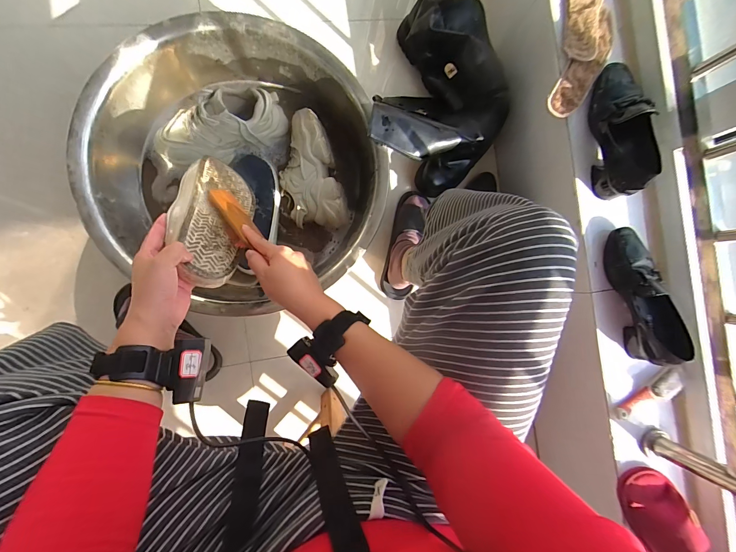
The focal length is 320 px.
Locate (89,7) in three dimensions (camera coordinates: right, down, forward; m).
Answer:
(-0.642, -0.619, 0.748)

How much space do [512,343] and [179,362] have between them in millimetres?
353

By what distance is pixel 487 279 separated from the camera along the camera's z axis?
0.33 meters

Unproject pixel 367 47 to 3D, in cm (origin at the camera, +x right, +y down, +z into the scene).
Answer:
(-0.1, -59.3, 84.3)

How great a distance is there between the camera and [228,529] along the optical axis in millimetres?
339

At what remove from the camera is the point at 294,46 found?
0.64 m

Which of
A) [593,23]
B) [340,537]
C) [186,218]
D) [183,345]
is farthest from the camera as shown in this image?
[593,23]

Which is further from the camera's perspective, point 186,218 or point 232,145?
point 232,145

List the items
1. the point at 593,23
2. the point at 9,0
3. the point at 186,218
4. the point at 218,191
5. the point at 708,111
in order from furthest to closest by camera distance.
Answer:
the point at 9,0, the point at 593,23, the point at 708,111, the point at 218,191, the point at 186,218

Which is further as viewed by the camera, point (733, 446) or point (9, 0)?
point (9, 0)

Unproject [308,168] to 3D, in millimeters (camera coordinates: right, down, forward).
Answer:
(-128, -231, 699)

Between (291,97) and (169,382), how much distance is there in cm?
66.5

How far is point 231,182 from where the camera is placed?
21.92 inches

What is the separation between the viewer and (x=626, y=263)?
2.009 feet

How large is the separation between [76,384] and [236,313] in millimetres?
247

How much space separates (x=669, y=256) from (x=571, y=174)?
251 millimetres

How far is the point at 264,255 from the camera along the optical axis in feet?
1.42

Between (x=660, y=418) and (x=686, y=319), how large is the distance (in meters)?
0.20

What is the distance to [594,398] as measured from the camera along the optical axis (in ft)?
2.15

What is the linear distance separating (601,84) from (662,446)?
708mm

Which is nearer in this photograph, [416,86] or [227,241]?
[227,241]

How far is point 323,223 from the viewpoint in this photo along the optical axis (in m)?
0.72

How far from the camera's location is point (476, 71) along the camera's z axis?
28.48 inches
